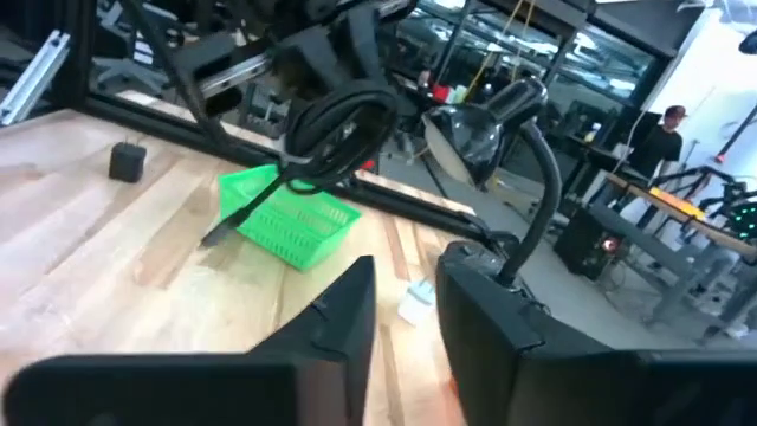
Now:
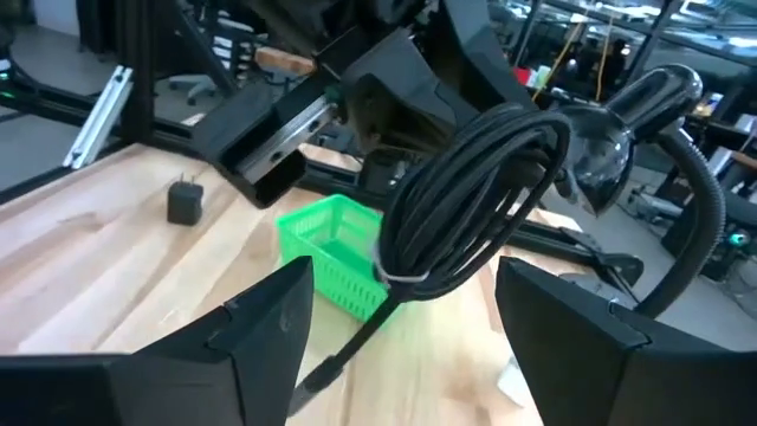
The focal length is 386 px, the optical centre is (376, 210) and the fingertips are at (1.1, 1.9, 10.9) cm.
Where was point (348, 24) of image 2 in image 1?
[289, 14]
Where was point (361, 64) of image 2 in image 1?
[292, 39]
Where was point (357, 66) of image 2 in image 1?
[290, 39]
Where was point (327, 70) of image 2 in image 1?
[270, 38]
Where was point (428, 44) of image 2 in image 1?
[337, 40]
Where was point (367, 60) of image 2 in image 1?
[296, 37]
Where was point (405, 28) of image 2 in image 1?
[323, 26]
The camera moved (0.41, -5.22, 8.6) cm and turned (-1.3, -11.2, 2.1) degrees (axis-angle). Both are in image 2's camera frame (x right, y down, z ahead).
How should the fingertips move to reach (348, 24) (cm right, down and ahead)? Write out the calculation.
In image 1: (289, 14)
Lens distortion: small, but the parallax is too slight for a reliable depth
Depth ≈ 13.9 cm
Right of the camera = (x - centre x) * depth / focal length = (348 - 376) * 13.9 / 386 = -1.0 cm
Down from the camera = (y - centre y) * depth / focal length = (24 - 210) * 13.9 / 386 = -6.7 cm
From the fingertips = (right, down, depth) - fingertips = (-1.0, -6.7, 13.9) - (1.1, 1.9, 10.9) = (-2.1, -8.6, 3.0) cm
If I closed now, would that point be between the fingertips? no
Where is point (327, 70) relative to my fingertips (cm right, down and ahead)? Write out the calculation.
In image 1: (270, 38)
Lens distortion: small
Without the rotation = (270, 38) rotated by (1.3, 11.2, -2.1) degrees = (341, 36)
Shift in y = 36 - 70 = -34 px
Pixels from centre = 36 - 210 = -174 px
Depth = (focal length * move down - pixels from centre * move ahead) / shift = (386 * (-5.22) - (-174) * 8.6) / (-34) = (-2014.92 - (-1496.4)) / (-34) = -518.52 / (-34) = 15.3 cm
Right of the camera = (x - centre x) * depth / focal length = (327 - 376) * 15.3 / 386 = -1.9 cm
Down from the camera = (y - centre y) * depth / focal length = (70 - 210) * 15.3 / 386 = -5.5 cm
From the fingertips = (right, down, depth) - fingertips = (-1.9, -5.5, 15.3) - (1.1, 1.9, 10.9) = (-3.0, -7.4, 4.4) cm
If I closed now, would that point be between the fingertips? no
